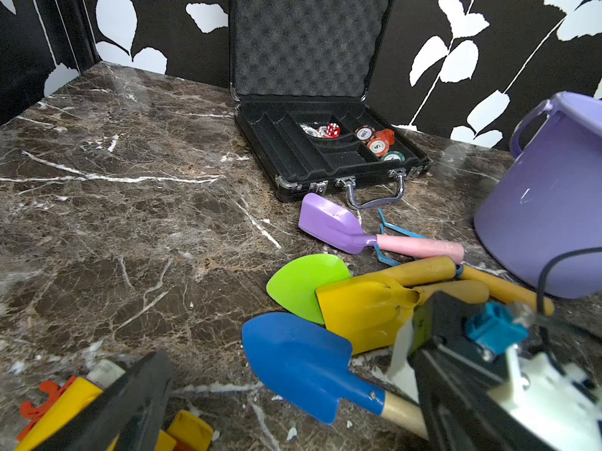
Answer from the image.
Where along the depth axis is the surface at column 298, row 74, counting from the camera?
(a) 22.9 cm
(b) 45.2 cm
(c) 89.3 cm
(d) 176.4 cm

b

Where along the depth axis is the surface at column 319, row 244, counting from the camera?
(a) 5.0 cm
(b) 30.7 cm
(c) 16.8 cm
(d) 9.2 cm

b

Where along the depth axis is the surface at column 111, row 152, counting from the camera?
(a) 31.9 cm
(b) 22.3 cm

a

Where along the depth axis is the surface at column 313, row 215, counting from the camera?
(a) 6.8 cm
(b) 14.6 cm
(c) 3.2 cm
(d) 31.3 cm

d

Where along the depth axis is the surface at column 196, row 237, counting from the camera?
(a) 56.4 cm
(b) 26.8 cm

b

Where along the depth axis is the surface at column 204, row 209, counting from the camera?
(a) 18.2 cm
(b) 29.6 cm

b

